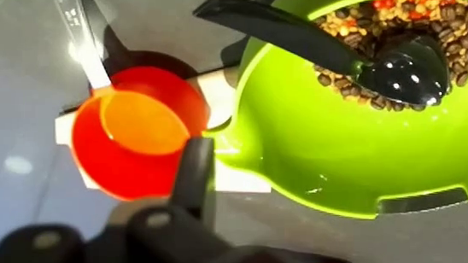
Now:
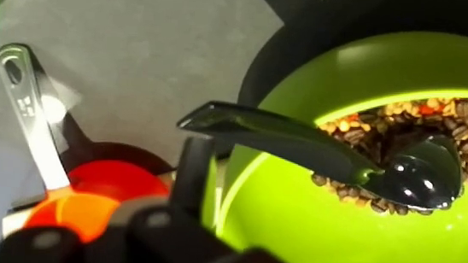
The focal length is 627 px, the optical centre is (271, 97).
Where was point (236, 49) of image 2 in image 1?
out of view
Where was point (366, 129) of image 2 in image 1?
[363, 33]
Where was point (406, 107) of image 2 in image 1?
[397, 13]
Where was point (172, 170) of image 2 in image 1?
[197, 75]
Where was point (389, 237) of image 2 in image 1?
[385, 130]
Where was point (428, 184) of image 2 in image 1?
[414, 78]
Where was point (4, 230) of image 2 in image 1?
[57, 129]
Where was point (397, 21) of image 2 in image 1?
out of view
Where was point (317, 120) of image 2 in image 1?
[311, 17]
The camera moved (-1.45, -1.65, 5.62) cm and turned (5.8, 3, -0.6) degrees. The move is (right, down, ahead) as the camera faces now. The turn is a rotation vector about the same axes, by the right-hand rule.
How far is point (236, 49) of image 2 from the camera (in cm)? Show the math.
In image 1: out of view, so can't triangulate
Depth ≈ 33.3 cm
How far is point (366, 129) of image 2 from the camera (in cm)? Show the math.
In image 1: (363, 33)
Lens distortion: small
With the camera's turn undone = (363, 33) rotated by (-5.8, -3, 0.6) degrees = (330, 98)
Parallax in x = 330 − 366 = -36 px
Pixels from centre = 330 − 271 = 59 px
Depth = (focal length × move right − pixels from centre × move ahead) ÷ parallax = (627 × (-1.45) − 59 × 5.62) ÷ (-36) = (-909.15 − 331.58) ÷ (-36) = -1240.73 ÷ (-36) = 34.5 cm
